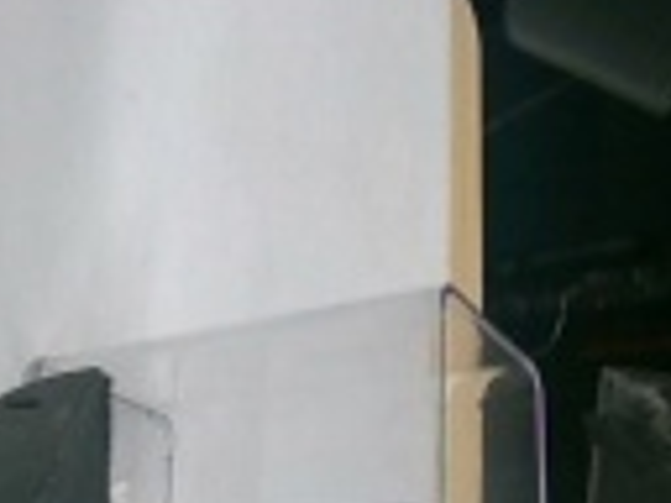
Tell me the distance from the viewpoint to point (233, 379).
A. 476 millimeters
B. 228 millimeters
B. 228 millimeters
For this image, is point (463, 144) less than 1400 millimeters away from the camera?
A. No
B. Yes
B. Yes
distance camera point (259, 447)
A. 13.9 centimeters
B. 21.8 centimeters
B. 21.8 centimeters
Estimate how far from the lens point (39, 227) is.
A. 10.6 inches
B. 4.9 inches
A. 10.6 inches
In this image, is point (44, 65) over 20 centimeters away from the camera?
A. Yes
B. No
A. Yes
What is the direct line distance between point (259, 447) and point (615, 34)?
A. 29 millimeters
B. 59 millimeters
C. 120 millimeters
C. 120 millimeters
